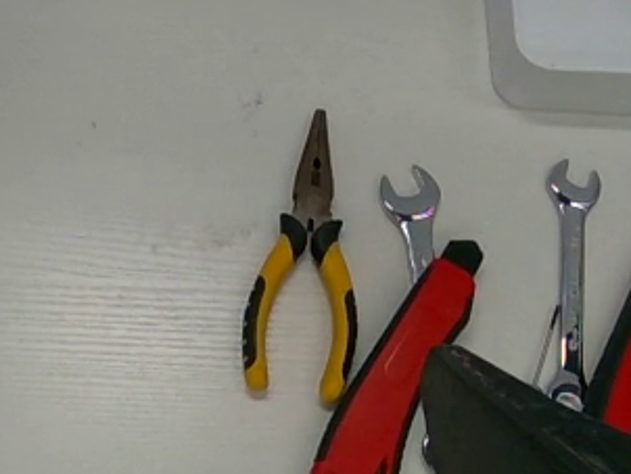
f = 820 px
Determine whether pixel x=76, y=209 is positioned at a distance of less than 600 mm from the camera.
Yep.
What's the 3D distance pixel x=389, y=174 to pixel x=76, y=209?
The real-world distance between pixel x=389, y=174 and pixel x=76, y=209 is approximately 174 mm.
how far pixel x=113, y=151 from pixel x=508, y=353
As the crow flies, pixel x=113, y=151 to pixel x=508, y=353 is 238 mm.
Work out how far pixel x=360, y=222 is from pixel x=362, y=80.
Pixel x=360, y=222 and pixel x=362, y=80 are 90 mm apart.
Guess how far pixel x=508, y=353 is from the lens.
The camera is separated from pixel x=508, y=353 by 433 mm.
